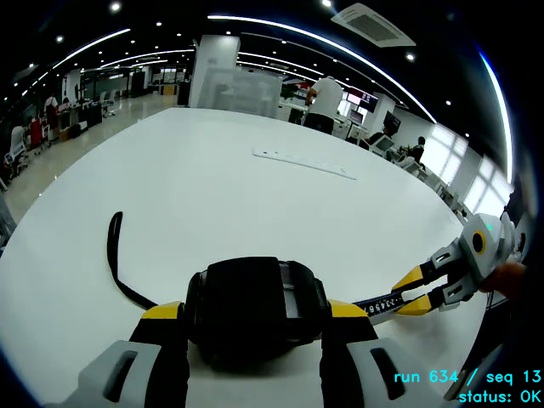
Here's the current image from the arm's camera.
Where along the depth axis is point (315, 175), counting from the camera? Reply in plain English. The depth of point (315, 175) is 35.3 centimeters.
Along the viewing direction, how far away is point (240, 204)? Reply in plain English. The depth of point (240, 204) is 23.7 centimeters.
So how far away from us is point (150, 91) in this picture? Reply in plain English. The camera sees point (150, 91) at a depth of 365.7 centimeters.
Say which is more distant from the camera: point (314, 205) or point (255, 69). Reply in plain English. Ranking point (314, 205) and point (255, 69) by depth, the farther comes out as point (255, 69).
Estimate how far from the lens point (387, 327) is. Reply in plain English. Point (387, 327) has a depth from the camera of 13.3 centimeters.
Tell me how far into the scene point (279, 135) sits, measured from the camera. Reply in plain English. Relative to the camera, point (279, 135) sits at a depth of 51.7 centimeters.
